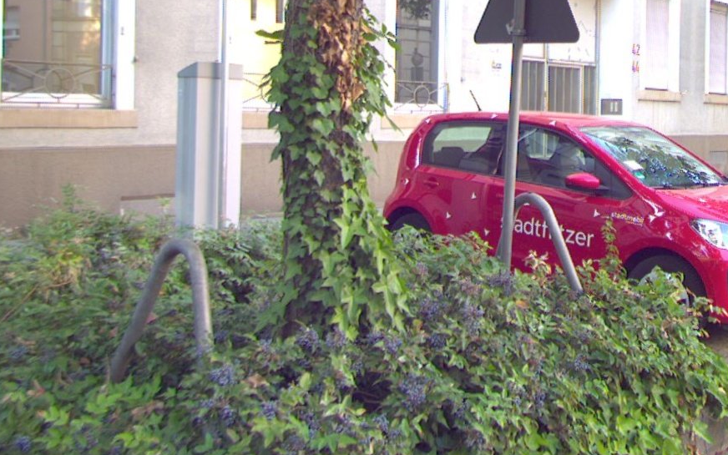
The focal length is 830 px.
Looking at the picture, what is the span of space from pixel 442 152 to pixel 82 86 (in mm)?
4007

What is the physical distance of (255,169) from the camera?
9.85 meters

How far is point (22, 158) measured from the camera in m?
8.29

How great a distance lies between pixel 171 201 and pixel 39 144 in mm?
3084

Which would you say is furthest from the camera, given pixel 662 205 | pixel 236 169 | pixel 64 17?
pixel 236 169

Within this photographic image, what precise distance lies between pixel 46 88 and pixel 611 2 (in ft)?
33.1

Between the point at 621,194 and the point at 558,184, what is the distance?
21.5 inches

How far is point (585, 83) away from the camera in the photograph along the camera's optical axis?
48.1 feet

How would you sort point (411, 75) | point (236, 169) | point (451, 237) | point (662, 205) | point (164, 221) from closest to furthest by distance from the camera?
point (662, 205)
point (164, 221)
point (451, 237)
point (236, 169)
point (411, 75)

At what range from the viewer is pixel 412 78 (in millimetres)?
13726

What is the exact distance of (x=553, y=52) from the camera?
45.9 feet

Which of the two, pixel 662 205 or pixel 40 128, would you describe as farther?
pixel 40 128

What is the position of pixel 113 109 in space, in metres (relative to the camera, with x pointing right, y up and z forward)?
(-2.52, 1.18, 8.82)

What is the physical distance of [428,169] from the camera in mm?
7009

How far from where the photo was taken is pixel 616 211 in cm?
560

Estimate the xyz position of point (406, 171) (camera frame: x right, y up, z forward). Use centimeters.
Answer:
(37, 47, 724)

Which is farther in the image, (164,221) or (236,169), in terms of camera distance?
(236,169)

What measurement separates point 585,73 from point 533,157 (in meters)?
7.42

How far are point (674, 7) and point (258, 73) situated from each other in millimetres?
9305

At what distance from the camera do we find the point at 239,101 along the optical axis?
35.6 metres

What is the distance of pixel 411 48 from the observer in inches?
140

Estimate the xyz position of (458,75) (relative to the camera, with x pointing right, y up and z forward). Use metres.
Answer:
(1.37, 2.10, 11.78)

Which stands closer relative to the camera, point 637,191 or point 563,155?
point 637,191
